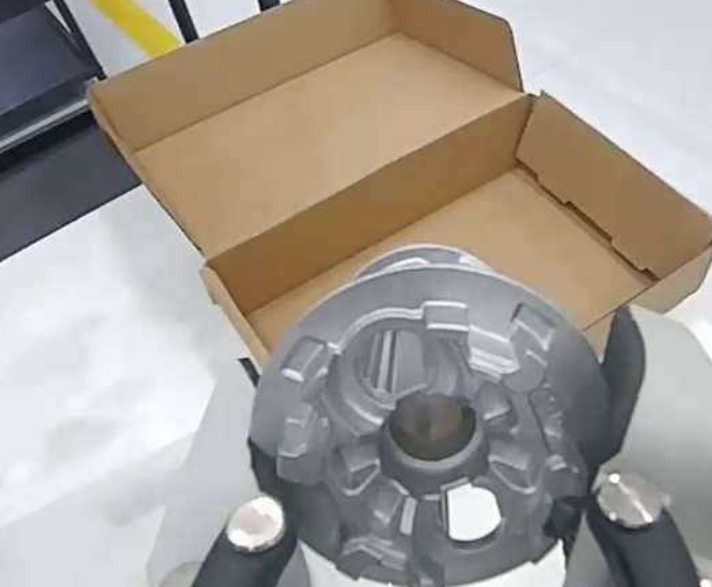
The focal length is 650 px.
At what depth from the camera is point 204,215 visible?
542 millimetres

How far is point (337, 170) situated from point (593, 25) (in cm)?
123.1

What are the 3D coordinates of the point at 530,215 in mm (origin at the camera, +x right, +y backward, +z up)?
(147, -553, 63)

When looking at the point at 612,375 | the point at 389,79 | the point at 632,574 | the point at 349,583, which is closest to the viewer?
the point at 632,574

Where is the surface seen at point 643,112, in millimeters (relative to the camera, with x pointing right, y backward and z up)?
(589, -1299, 372)

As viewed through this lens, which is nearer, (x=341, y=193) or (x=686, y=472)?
(x=686, y=472)

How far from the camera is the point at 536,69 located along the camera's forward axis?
1.426m

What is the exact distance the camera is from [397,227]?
1.880 feet

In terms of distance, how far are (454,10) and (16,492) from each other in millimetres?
525

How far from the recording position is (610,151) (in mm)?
499

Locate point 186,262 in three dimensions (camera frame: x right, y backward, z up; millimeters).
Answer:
(-143, -583, 21)

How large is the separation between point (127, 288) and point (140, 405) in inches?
4.52

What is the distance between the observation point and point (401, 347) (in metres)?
0.107

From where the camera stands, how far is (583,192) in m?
0.535

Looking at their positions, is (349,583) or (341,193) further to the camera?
(341,193)

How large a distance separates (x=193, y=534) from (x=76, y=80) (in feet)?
5.626

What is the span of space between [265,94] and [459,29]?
194 millimetres

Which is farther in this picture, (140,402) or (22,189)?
(22,189)

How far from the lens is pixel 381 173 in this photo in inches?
21.06

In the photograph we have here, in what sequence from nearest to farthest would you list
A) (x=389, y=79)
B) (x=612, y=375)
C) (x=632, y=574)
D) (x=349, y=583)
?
(x=632, y=574), (x=612, y=375), (x=349, y=583), (x=389, y=79)

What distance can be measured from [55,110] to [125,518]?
4.665ft

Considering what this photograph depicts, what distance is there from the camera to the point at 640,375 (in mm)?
95

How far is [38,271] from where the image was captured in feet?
1.989
